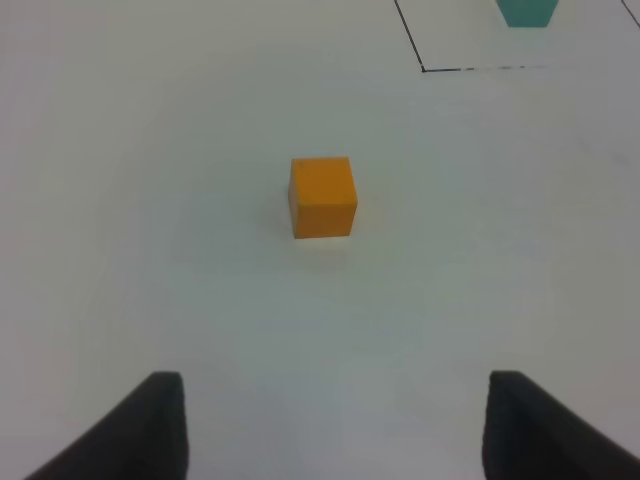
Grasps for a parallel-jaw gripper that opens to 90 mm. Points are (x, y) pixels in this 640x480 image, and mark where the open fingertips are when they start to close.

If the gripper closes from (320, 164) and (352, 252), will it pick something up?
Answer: Yes

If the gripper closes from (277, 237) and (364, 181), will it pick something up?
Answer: Yes

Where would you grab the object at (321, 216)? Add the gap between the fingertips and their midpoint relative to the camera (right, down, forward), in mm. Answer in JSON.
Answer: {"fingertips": [[277, 207], [364, 205]], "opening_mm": 61, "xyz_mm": [2, -21, 427]}

